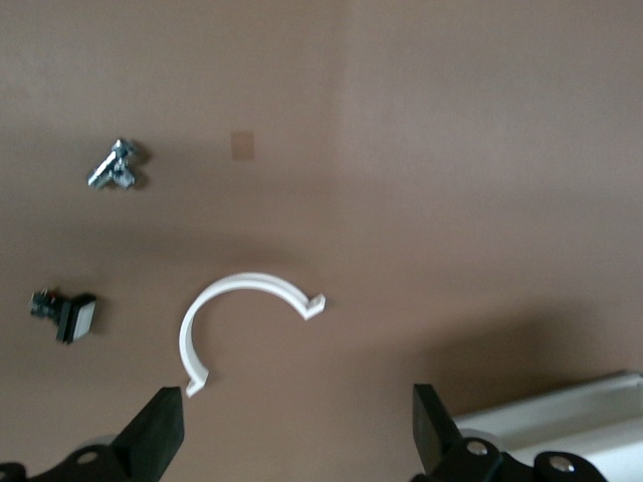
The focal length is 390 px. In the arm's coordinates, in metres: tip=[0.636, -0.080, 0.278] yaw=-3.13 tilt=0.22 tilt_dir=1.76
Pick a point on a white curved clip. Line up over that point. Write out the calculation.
White curved clip: pixel (268, 283)
Going straight down, the gripper lands at: (304, 226)
Error right in the image ≈ -0.043 m
Error up in the image ≈ -0.064 m
Image right, in the arm's axes = (cos(yaw), sin(yaw)) = (cos(-3.13), sin(-3.13)) = (-1.000, -0.012)
Image up, in the arm's axes = (-sin(yaw), cos(yaw)) = (0.012, -1.000)
Move = error right × image right + error up × image up = -0.043 × (-1.000, -0.012) + (-0.064) × (0.012, -1.000) = (0.042, 0.065) m
Goal = tip + move = (0.636, -0.080) + (0.042, 0.065) = (0.678, -0.015) m
Distance to move = √(0.042² + 0.065²) = 0.077 m
Lined up before the move (within 0.02 m)? 0.077 ≥ 0.02, so no
